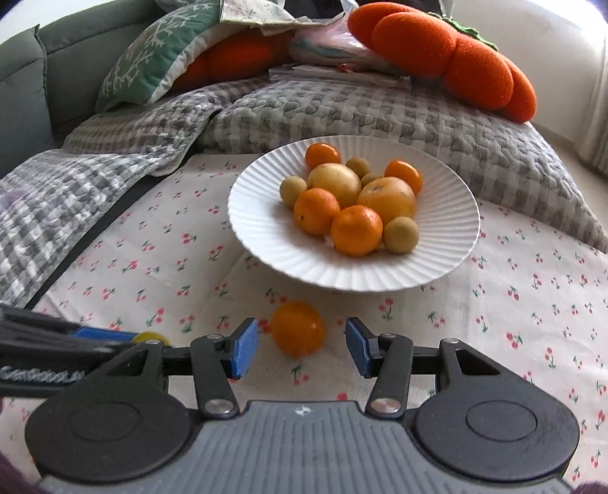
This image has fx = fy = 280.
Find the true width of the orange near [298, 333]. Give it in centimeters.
about 3 cm

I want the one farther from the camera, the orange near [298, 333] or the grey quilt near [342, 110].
the grey quilt

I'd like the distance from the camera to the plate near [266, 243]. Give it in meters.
about 0.20 m

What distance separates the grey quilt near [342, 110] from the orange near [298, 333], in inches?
about 11 in

